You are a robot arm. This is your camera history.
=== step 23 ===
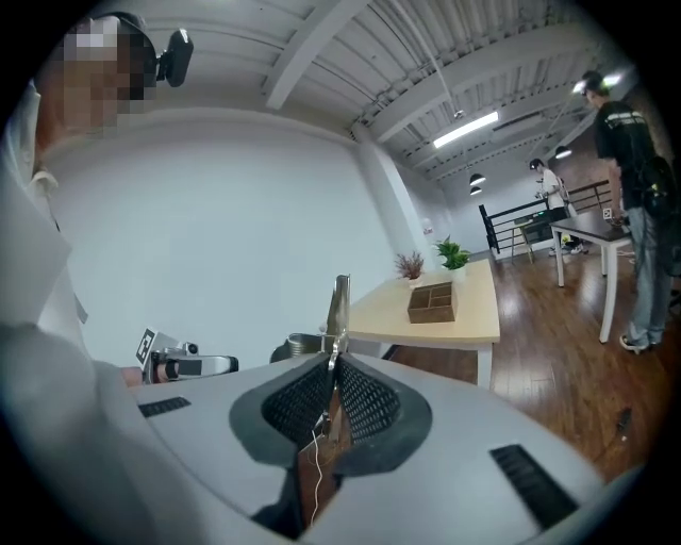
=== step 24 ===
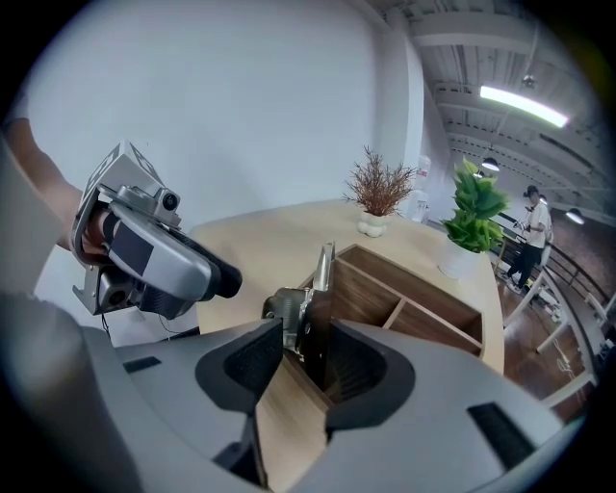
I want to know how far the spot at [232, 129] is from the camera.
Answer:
About 49.7 centimeters
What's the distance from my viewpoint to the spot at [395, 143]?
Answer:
About 99.0 centimeters
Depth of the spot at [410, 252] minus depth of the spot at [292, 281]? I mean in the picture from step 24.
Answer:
About 10.8 centimeters
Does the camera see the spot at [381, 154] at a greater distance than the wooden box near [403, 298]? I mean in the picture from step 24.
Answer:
Yep
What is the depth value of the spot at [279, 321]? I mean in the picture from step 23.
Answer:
About 95.0 centimeters
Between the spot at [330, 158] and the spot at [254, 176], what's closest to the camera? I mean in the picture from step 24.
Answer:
The spot at [254, 176]
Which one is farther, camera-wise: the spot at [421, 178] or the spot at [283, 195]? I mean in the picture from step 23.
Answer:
The spot at [421, 178]
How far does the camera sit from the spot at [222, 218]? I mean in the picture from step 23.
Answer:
About 83.0 centimeters
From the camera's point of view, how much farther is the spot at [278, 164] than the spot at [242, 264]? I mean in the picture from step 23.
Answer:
About 26.3 centimeters
